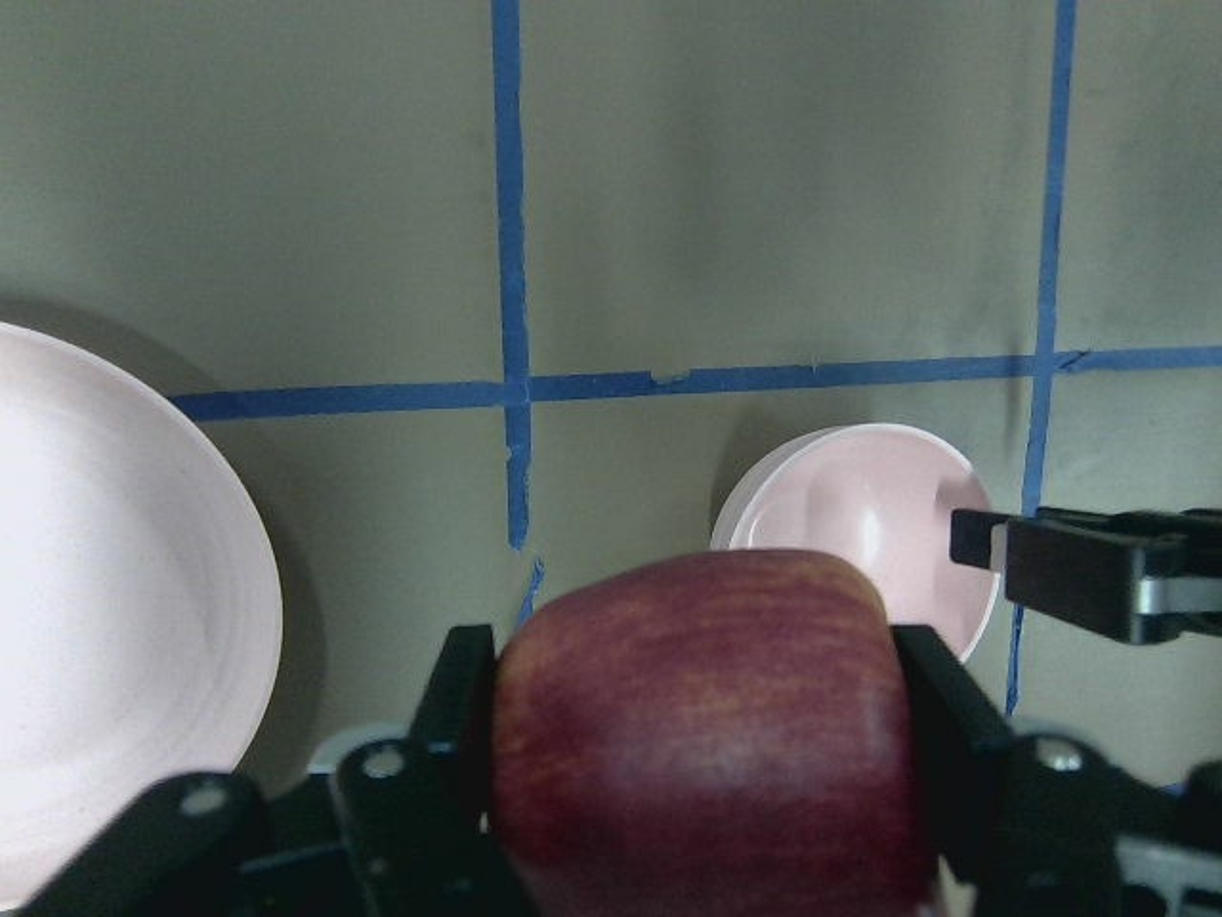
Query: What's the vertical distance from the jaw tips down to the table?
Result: To bring its tips level with the table, the hand must descend 195 millimeters.
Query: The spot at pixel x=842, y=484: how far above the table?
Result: Relative to the table, the height of the spot at pixel x=842, y=484 is 16 millimeters.
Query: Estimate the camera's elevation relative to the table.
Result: The lens's height over the table is 334 millimeters.
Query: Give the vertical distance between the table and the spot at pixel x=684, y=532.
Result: The spot at pixel x=684, y=532 is 0 millimeters above the table.
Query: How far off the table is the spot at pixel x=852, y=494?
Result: The spot at pixel x=852, y=494 is 16 millimeters above the table.
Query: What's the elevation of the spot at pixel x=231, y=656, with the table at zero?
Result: Relative to the table, the height of the spot at pixel x=231, y=656 is 16 millimeters.
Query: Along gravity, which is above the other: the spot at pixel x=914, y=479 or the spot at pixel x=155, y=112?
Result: The one that's higher is the spot at pixel x=914, y=479.
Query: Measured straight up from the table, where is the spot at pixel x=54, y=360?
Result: Relative to the table, the height of the spot at pixel x=54, y=360 is 19 millimeters.
